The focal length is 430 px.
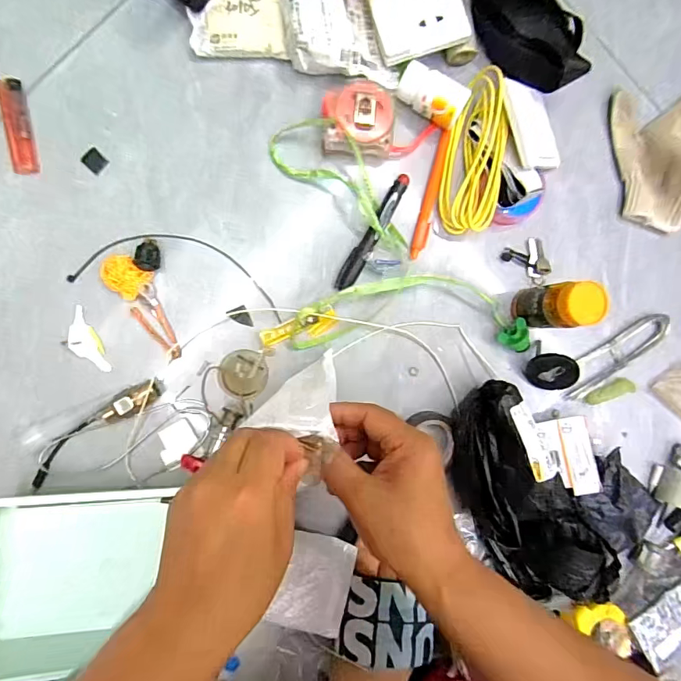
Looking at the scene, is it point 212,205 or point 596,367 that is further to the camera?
point 596,367

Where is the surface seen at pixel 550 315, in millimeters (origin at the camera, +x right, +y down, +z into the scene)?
(201, -24, 416)

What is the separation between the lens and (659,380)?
511 millimetres

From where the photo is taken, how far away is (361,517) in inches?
10.34

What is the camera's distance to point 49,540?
0.401 m

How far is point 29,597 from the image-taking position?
0.386m

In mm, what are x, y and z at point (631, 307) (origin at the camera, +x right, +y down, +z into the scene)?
(337, -38, 503)

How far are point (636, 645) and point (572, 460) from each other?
0.200m

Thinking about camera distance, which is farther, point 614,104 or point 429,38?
point 614,104

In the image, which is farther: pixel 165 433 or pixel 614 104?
pixel 614 104

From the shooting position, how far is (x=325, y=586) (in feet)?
1.343

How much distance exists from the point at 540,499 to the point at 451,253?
26.4 centimetres

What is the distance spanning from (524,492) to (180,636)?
1.089ft

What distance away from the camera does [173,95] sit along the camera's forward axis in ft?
1.373

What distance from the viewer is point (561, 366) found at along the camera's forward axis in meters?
0.462

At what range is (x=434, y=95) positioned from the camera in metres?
0.421

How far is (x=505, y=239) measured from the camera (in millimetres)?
481

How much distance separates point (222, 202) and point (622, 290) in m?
0.454

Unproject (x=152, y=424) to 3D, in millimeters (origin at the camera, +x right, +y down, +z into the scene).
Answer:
(-178, 80, 412)

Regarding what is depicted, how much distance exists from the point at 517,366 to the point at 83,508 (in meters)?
0.463

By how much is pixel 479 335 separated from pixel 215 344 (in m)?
0.278
